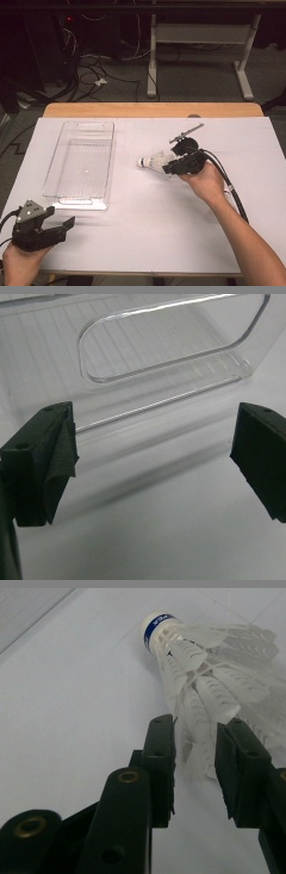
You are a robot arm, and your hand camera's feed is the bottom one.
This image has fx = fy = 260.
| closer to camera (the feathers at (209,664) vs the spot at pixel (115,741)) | the feathers at (209,664) |
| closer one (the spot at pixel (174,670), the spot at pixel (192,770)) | the spot at pixel (174,670) |
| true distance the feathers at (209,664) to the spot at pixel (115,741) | 0.08 m |
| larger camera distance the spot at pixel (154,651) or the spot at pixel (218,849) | the spot at pixel (154,651) |
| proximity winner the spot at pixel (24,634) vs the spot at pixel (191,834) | the spot at pixel (191,834) |
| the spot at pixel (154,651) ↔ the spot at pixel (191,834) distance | 0.10 m |
